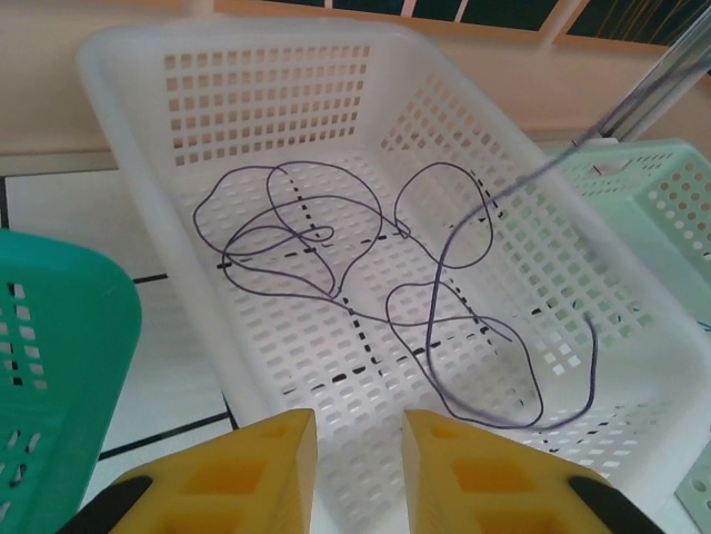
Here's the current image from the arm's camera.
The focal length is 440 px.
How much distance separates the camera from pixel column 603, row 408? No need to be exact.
About 0.28 m
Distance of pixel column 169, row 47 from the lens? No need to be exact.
About 0.27 m
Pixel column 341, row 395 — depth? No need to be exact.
About 0.28 m
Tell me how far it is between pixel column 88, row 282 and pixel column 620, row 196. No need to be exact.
About 0.54 m
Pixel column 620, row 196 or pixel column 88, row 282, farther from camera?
Pixel column 620, row 196
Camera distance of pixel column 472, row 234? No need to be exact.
About 0.35 m
